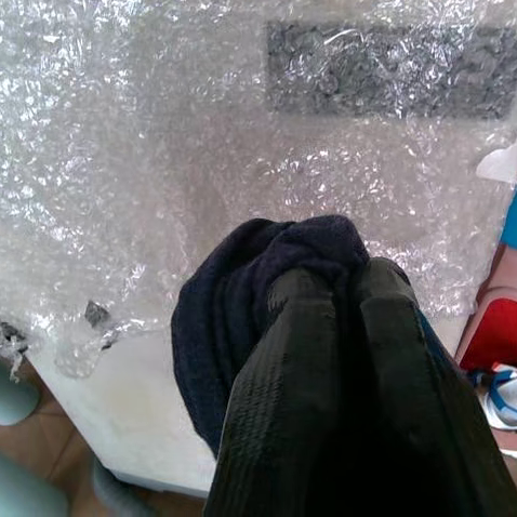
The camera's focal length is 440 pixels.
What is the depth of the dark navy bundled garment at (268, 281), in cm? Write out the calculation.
Actual size ≈ 5.7 cm
Edges: (180, 394), (319, 217)
Apparent size = sqrt((319 - 180)^2 + (394 - 217)^2) = 225 px
Distance = focal length * actual size / apparent size = 440 * 5.7 / 225 = 11.1 cm
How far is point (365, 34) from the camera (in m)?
0.228
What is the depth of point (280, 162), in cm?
26.8
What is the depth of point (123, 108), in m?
0.257
